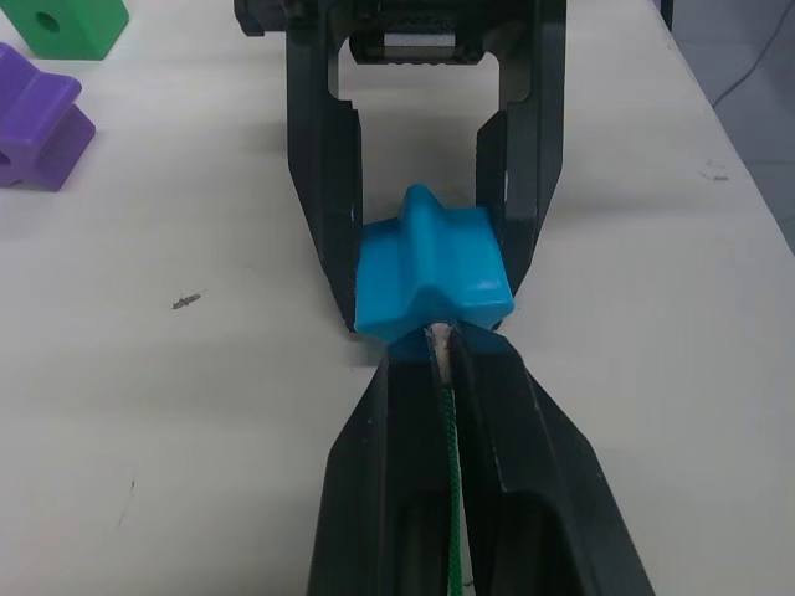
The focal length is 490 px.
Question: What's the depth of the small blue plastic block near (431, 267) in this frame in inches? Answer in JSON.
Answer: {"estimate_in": 3.8}

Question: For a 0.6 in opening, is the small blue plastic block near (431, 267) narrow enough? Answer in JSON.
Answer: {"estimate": false}

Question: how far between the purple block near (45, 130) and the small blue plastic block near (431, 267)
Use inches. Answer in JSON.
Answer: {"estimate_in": 4.8}

